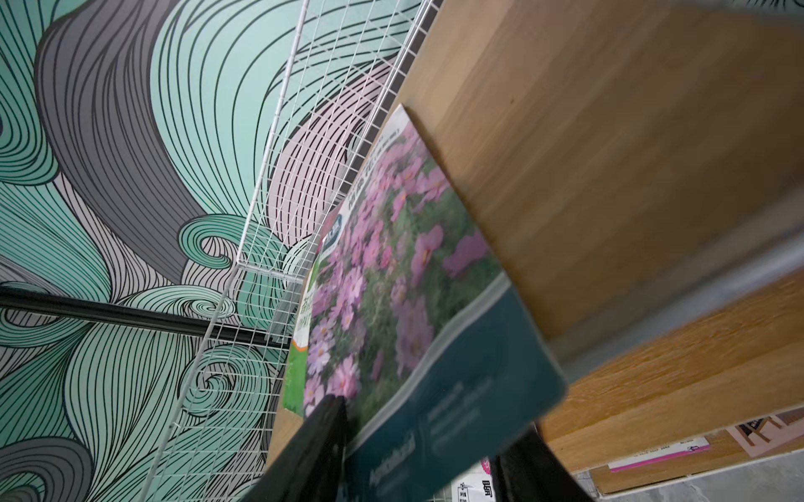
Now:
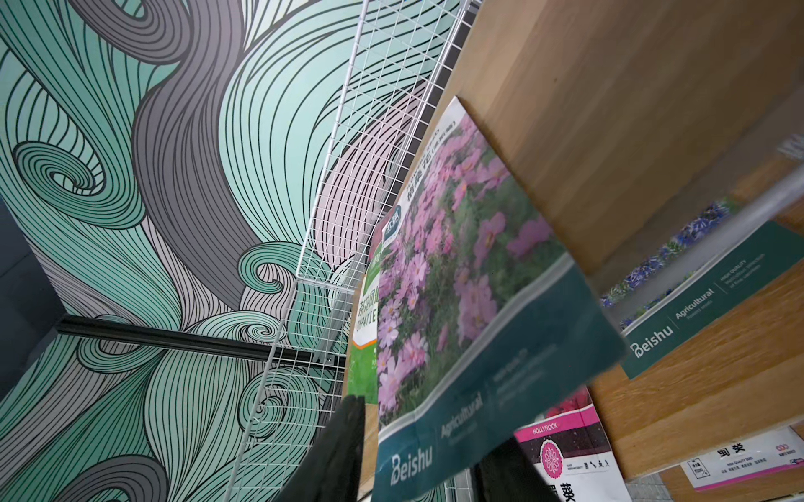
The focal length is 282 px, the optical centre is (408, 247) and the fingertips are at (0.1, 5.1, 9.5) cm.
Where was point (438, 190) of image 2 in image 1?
[378, 199]
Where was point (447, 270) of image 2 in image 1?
[384, 287]
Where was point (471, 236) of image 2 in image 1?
[408, 251]
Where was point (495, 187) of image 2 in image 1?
[434, 198]
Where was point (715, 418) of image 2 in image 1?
[632, 429]
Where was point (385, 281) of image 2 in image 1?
[319, 297]
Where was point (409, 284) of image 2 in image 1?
[344, 301]
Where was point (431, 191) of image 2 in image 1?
[371, 200]
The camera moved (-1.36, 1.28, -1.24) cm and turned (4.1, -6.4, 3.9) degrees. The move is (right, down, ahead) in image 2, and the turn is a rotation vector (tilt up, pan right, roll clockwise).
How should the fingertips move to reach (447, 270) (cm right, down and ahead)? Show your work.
In image 1: (384, 287)
Lens distortion: small
Corrected for the turn = (384, 287) rotated by (-4.1, 6.4, -3.9) degrees = (419, 308)
Parallax in y = 308 - 270 = 38 px
Pixels from centre = 308 - 247 = 61 px
Depth = (focal length * move down - pixels from centre * move ahead) / parallax = (282 * 1.28 - 61 * (-1.24)) / 38 = (360.96 - (-75.64)) / 38 = 436.6 / 38 = 11.5 cm
Right of the camera = (x - centre x) * depth / focal length = (447 - 408) * 11.5 / 282 = 1.6 cm
Down from the camera = (y - centre y) * depth / focal length = (270 - 247) * 11.5 / 282 = 0.9 cm
From the fingertips = (right, down, depth) - fingertips = (1.6, 0.9, 11.5) - (0.1, 5.1, 9.5) = (1.5, -4.2, 2.0) cm
Between the fingers? no
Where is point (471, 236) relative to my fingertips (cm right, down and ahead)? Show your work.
In image 1: (408, 251)
Lens distortion: small
Corrected for the turn = (408, 251) rotated by (-4.1, 6.4, -3.9) degrees = (441, 270)
Parallax in y = 270 - 236 = 34 px
Pixels from centre = 270 - 247 = 23 px
Depth = (focal length * move down - pixels from centre * move ahead) / parallax = (282 * 1.28 - 23 * (-1.24)) / 34 = (360.96 - (-28.52)) / 34 = 389.48 / 34 = 11.5 cm
Right of the camera = (x - centre x) * depth / focal length = (471 - 408) * 11.5 / 282 = 2.6 cm
Down from the camera = (y - centre y) * depth / focal length = (236 - 247) * 11.5 / 282 = -0.4 cm
From the fingertips = (right, down, depth) - fingertips = (2.6, -0.4, 11.5) - (0.1, 5.1, 9.5) = (2.5, -5.5, 2.0) cm
Between the fingers? no
